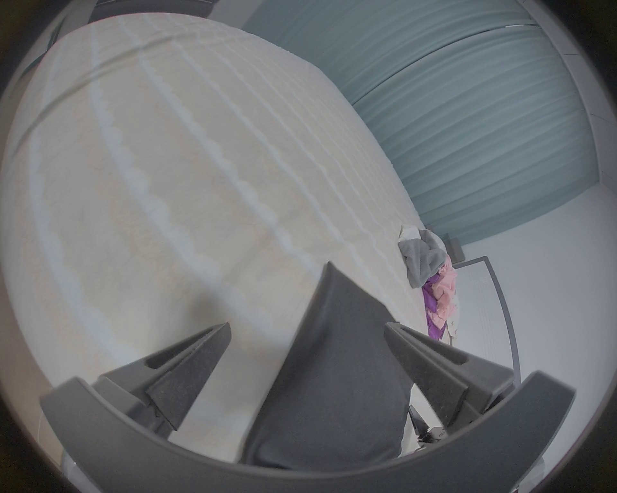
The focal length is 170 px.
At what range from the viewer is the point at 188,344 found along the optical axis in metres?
0.062

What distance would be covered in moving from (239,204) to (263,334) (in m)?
0.114

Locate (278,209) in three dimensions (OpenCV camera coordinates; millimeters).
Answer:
(-31, -40, 173)

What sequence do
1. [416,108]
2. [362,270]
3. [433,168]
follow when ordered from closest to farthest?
1. [362,270]
2. [416,108]
3. [433,168]

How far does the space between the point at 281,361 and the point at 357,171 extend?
41.1 cm

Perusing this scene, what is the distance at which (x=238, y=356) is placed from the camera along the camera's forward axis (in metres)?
0.102

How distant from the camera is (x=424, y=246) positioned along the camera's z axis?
43.9 cm

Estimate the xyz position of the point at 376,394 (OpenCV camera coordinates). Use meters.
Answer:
(0.089, 0.193, 0.163)

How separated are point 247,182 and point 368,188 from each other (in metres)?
0.338

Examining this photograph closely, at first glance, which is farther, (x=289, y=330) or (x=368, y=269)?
(x=368, y=269)

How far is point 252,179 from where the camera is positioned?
160 mm

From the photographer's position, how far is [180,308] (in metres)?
0.087

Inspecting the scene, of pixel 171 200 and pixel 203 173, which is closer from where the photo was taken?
pixel 171 200

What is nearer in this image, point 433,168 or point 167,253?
point 167,253

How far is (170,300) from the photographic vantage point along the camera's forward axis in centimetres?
8.5

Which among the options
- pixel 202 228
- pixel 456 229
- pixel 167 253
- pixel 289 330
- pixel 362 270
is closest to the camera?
pixel 167 253

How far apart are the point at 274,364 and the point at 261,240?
0.106m

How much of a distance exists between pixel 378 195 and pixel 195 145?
0.446 m

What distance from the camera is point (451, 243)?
1.335 metres

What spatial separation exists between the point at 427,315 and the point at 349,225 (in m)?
0.500

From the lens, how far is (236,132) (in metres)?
0.162

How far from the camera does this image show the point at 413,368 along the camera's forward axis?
0.188ft

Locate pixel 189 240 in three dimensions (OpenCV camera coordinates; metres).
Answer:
(-0.085, -0.005, 0.104)
